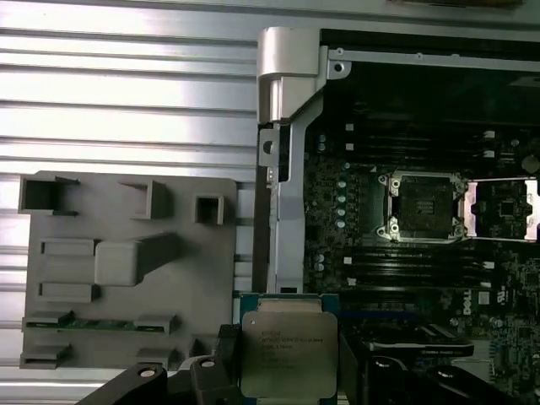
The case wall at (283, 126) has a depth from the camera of nine inches.
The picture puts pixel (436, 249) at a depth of fourteen inches.
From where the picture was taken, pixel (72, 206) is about fourteen inches away.
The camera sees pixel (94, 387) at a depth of fourteen inches.
